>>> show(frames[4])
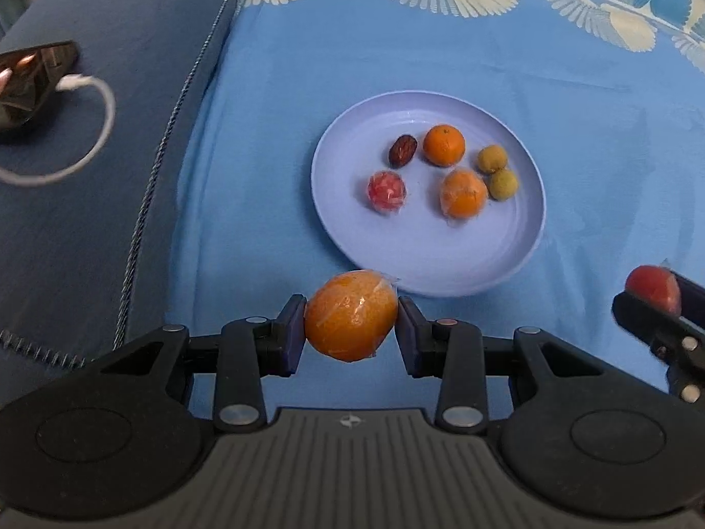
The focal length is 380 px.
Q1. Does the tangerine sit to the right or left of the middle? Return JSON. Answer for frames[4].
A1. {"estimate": "right"}

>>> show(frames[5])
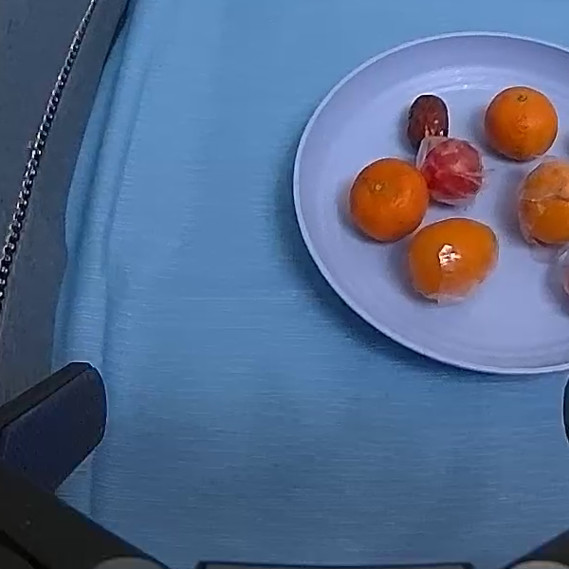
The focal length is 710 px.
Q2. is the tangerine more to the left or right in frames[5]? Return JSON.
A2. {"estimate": "right"}

